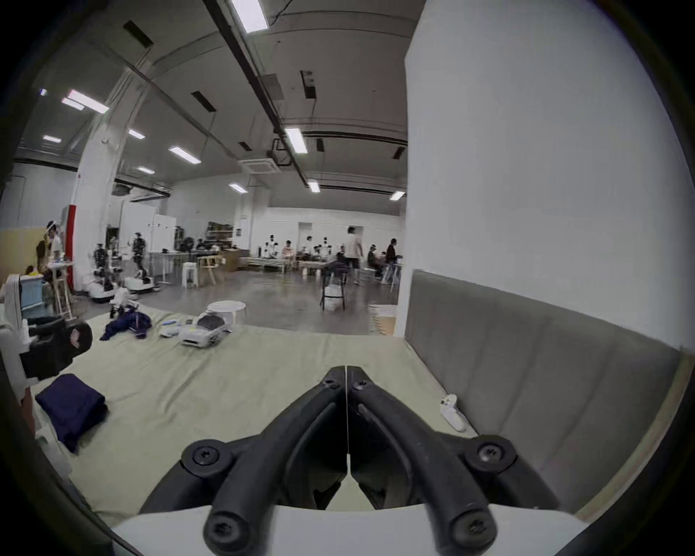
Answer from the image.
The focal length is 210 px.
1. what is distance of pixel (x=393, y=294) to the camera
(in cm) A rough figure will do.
Approximately 500 cm
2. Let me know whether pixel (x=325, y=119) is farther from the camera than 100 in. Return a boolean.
True
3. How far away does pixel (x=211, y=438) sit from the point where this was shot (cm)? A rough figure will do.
Approximately 31 cm
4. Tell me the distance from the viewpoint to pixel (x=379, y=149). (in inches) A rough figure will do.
Approximately 259 in
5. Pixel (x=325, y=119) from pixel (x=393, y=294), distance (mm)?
Approximately 5091 mm
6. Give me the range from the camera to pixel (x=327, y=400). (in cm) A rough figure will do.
Approximately 8 cm
